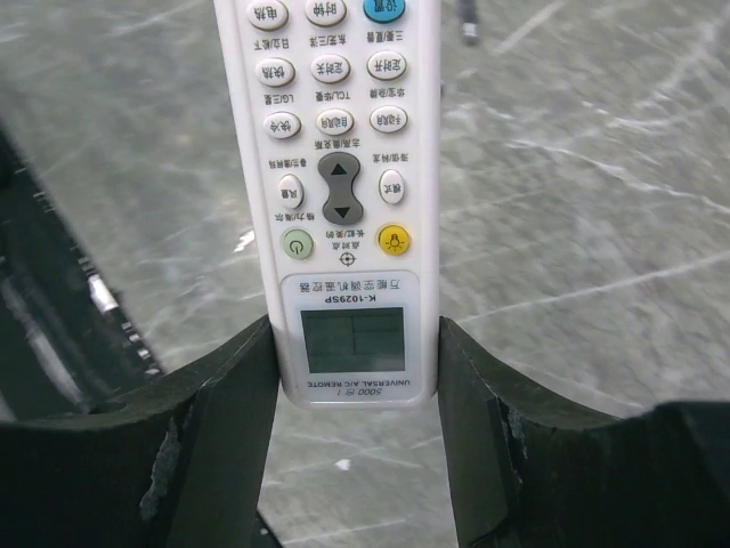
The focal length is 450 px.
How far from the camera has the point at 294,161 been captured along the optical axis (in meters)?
0.109

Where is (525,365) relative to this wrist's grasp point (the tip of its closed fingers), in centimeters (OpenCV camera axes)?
(11.0, 4.7, 16.0)

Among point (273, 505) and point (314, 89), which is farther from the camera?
point (273, 505)

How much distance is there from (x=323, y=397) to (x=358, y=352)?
0.019 meters

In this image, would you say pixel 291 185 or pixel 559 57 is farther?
pixel 559 57

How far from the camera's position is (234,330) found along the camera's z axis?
0.332 metres

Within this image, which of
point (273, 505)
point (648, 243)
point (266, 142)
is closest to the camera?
point (266, 142)

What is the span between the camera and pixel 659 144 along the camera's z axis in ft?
0.993

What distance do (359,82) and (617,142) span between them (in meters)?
0.270

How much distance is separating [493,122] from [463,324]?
143mm

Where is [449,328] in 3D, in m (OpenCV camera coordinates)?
(0.022, 0.016, 0.129)

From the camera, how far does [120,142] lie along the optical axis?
0.345 metres

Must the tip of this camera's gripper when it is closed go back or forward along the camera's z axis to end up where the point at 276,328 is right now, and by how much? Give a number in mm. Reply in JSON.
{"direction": "back", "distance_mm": 19}

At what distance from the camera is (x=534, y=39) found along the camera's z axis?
1.026 ft

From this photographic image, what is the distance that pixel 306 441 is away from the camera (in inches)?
12.78

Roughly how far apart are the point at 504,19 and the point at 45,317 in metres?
0.410

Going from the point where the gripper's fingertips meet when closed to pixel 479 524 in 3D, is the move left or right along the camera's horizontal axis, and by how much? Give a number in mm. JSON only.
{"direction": "right", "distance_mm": 26}

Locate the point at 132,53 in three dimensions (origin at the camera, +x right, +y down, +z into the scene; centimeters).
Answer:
(-18.7, -17.0, 34.5)

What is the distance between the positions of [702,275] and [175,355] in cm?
37.7

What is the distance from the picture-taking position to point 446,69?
1.046ft

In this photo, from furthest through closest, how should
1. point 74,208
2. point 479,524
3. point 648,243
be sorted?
point 74,208 → point 648,243 → point 479,524

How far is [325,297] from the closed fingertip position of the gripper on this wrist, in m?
0.028

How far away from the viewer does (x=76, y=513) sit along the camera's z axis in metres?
0.053

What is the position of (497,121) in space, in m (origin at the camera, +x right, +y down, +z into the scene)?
(0.088, -0.105, 0.314)

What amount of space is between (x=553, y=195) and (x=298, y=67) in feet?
0.828

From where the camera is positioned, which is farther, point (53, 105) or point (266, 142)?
point (53, 105)

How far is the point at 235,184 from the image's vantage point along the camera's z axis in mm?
334
